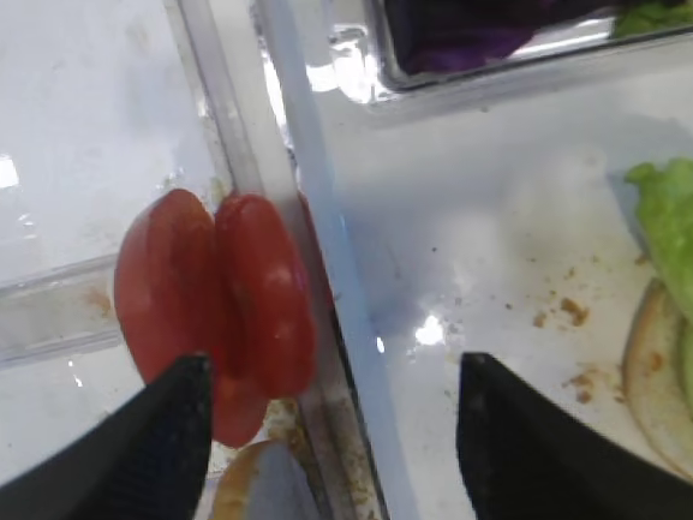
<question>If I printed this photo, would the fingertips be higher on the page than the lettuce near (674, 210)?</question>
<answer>no</answer>
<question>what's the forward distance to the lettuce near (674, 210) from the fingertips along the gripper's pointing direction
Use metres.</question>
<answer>roughly 0.065 metres</answer>
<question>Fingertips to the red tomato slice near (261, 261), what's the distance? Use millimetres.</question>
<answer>roughly 52 millimetres</answer>
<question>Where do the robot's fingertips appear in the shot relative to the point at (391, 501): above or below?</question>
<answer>above</answer>
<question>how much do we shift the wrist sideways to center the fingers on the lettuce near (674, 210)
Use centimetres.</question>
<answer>right by 10.1 centimetres</answer>
